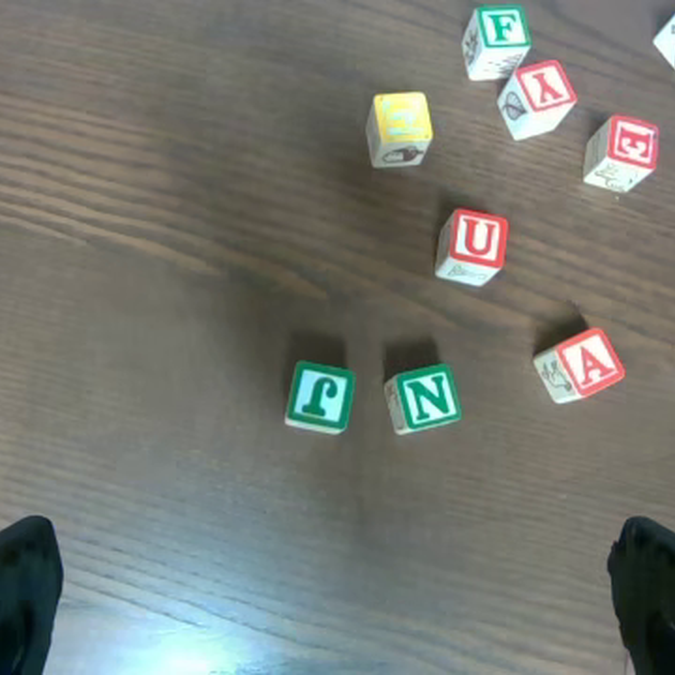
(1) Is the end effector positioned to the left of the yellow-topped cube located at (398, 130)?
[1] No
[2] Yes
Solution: 2
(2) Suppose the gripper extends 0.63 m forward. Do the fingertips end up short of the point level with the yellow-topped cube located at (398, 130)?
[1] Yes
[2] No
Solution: 2
